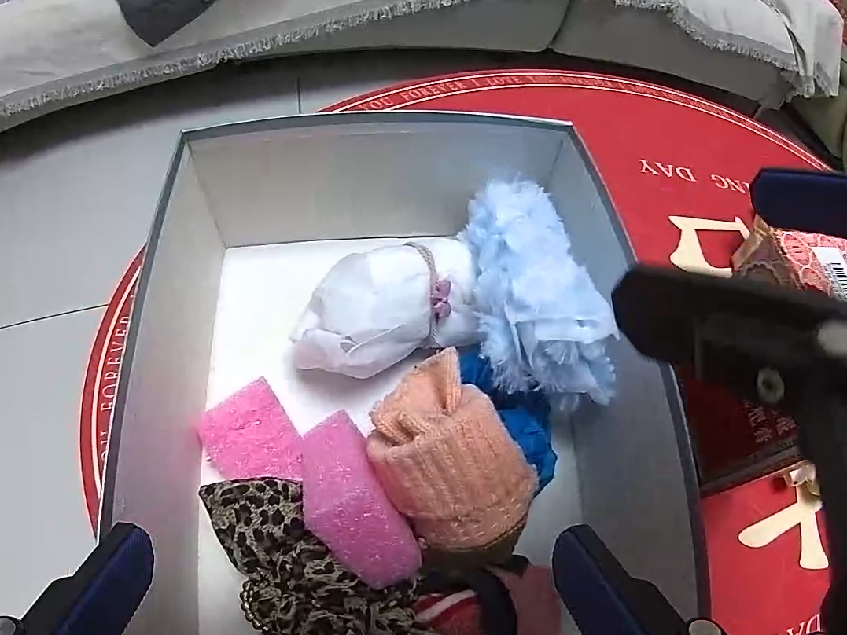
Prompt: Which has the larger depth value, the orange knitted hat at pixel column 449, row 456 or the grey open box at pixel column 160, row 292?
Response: the grey open box

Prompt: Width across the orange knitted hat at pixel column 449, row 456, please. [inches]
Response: 1.9 inches

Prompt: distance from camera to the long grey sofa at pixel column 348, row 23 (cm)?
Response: 79.2 centimeters

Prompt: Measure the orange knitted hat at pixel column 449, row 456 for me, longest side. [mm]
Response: 77 millimeters

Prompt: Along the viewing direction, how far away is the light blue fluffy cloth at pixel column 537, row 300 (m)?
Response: 0.178 meters

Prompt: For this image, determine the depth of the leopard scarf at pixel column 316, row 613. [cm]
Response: 16.7 centimeters

